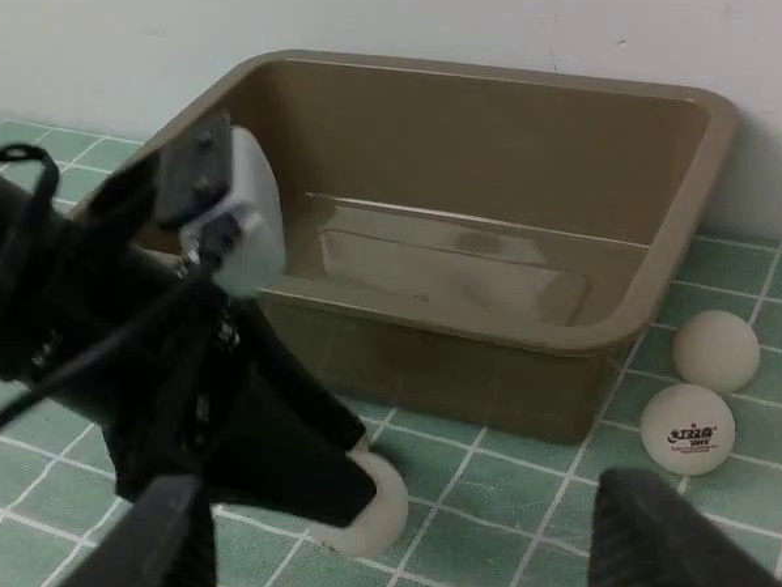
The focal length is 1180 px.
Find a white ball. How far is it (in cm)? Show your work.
Pixel: (685, 424)
Endpoints: (640, 430), (734, 430)
Span in the image = 734 - 640 = 94 px
Actual span ~ 3.9 cm
Distance from the camera = focal length * actual span / span in the image = 1180 * 3.9 / 94 = 49.0 cm
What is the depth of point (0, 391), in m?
0.652
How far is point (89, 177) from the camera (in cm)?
83.8
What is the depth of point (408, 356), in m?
0.546
